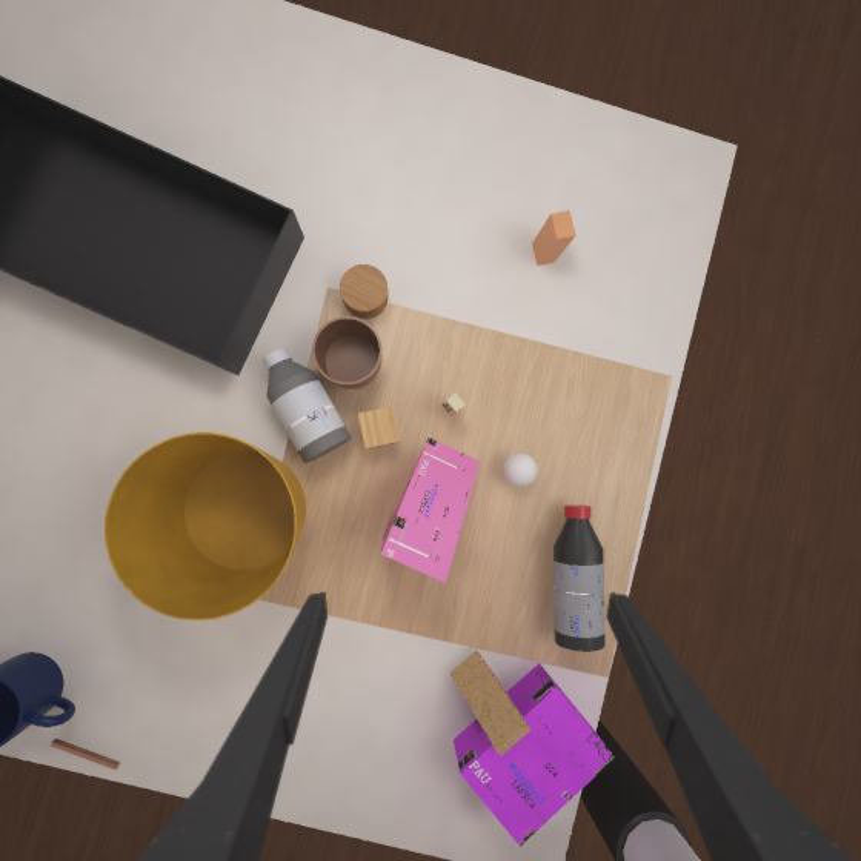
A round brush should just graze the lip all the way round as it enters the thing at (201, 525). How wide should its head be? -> 166 mm
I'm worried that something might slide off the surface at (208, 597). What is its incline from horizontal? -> 84°
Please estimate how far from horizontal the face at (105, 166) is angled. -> 0°
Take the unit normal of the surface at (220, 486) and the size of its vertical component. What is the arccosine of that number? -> 0°
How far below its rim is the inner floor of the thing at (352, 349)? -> 62 mm
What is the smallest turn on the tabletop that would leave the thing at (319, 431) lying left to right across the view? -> 60°
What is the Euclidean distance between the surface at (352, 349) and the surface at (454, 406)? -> 150 mm
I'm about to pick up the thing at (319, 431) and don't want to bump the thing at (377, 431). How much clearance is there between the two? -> 13 mm
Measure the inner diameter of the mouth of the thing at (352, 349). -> 70 mm
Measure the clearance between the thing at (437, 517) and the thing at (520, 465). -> 30 mm
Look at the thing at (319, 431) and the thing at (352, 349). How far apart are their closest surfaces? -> 7 mm
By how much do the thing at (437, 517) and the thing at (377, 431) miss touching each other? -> 29 mm
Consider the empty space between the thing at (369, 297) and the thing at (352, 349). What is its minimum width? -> 16 mm
